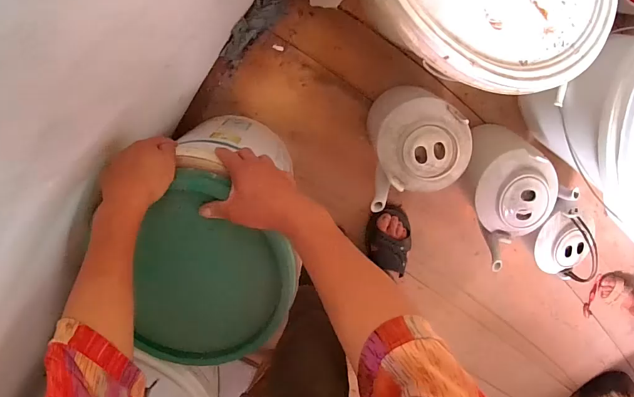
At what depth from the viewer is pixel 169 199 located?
1.422 feet

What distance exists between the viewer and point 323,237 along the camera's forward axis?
0.353 meters

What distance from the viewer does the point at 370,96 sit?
76.1cm

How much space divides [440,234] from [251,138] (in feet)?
1.608

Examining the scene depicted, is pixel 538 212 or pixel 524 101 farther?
pixel 524 101

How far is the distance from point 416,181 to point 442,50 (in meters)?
0.306

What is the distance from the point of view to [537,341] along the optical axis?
1.028m

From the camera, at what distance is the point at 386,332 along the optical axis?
0.270m

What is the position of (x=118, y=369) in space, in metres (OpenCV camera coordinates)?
(-0.163, 0.135, 0.261)

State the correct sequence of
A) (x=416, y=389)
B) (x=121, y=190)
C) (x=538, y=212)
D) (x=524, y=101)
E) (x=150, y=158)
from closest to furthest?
1. (x=416, y=389)
2. (x=121, y=190)
3. (x=150, y=158)
4. (x=538, y=212)
5. (x=524, y=101)

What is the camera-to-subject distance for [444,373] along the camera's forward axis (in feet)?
0.797

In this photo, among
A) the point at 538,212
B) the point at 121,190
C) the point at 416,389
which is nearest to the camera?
the point at 416,389

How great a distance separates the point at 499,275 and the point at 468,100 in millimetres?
470

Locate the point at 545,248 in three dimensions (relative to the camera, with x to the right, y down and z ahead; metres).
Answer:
(0.469, 0.085, 0.684)

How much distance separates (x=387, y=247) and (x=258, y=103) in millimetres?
412

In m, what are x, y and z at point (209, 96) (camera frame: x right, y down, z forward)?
(-0.215, -0.213, 0.749)

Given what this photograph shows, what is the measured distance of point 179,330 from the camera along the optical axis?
49.6 cm

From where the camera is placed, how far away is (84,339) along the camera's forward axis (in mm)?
253

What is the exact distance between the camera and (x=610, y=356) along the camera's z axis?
3.339 feet

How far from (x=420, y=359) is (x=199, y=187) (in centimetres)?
30.2

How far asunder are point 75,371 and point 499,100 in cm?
85.7

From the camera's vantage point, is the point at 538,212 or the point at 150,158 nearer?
the point at 150,158

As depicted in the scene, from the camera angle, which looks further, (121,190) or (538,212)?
(538,212)
